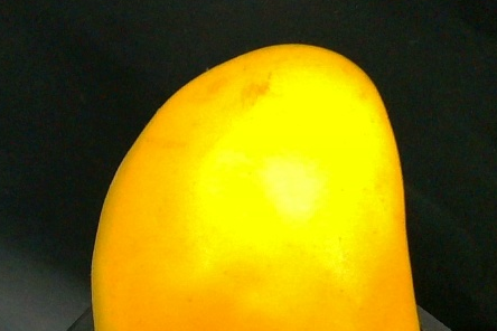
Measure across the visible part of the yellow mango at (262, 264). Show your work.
Physical span ≈ 5.3 cm
Endpoints: (92, 281), (406, 250)
Span in pixels = √((406 − 92)² + (281 − 250)²) = 316 px
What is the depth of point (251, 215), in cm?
6.6
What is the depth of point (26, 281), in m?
0.299
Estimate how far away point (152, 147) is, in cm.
7.5
